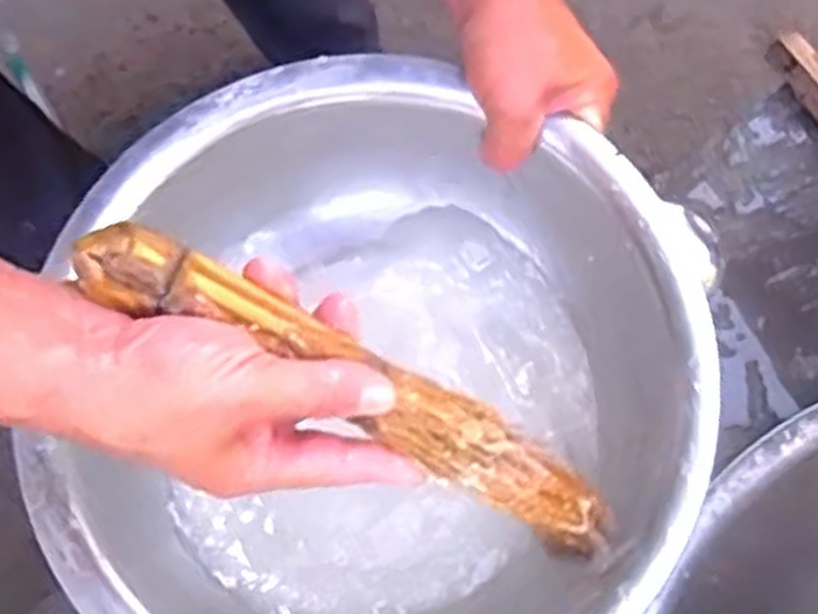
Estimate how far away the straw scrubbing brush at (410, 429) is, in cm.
37.8
